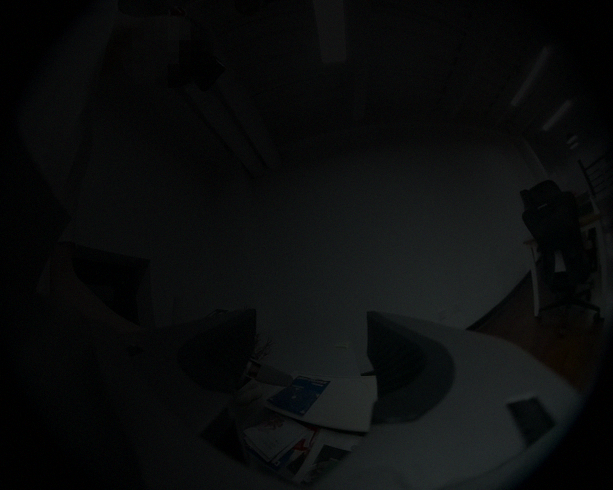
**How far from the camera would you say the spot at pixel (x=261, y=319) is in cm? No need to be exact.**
105

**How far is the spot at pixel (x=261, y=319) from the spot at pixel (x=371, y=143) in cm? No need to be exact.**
208

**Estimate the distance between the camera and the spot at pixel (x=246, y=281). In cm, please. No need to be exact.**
111

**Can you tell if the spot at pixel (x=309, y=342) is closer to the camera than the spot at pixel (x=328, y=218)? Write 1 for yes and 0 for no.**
1

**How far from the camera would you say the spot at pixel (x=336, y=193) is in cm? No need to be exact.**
132

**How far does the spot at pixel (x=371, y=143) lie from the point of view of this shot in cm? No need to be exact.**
136

